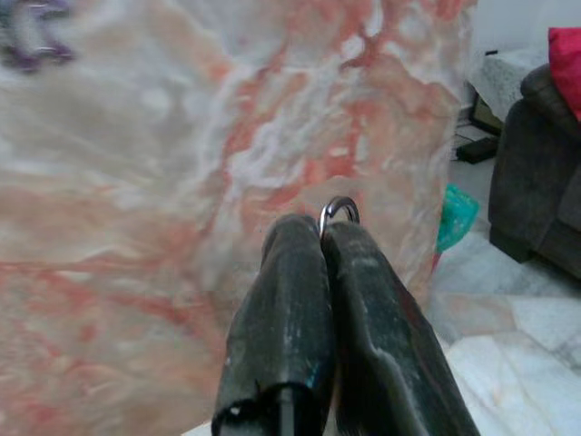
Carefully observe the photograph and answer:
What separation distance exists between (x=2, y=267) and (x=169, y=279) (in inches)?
6.17

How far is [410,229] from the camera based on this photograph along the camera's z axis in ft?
1.885

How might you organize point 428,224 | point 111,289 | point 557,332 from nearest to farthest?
1. point 111,289
2. point 428,224
3. point 557,332

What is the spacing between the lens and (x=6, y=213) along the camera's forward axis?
0.323 meters

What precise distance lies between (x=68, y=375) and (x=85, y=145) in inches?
11.37

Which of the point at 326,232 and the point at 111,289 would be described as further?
the point at 111,289

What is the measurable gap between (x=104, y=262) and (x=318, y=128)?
0.272m

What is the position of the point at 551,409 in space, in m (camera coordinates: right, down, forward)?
(0.573, 0.436, 0.800)

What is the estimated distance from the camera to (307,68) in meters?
0.376

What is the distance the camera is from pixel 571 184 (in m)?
0.888

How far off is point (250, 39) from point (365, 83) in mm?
143

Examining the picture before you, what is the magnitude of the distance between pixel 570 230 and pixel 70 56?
1116mm

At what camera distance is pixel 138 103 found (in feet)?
1.066

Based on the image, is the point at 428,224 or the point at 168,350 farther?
the point at 428,224

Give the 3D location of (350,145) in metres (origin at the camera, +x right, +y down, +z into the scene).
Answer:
(0.074, -0.078, 0.445)

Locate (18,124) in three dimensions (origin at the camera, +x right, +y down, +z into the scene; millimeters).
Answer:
(-219, -69, 295)

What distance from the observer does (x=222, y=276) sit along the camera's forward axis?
0.459 m

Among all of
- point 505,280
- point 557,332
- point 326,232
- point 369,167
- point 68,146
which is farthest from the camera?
point 505,280

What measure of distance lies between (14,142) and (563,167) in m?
1.074

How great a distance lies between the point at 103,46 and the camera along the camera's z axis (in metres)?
0.294

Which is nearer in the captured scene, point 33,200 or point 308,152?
point 33,200

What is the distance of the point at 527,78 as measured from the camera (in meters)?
0.904

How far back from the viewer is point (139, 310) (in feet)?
1.414
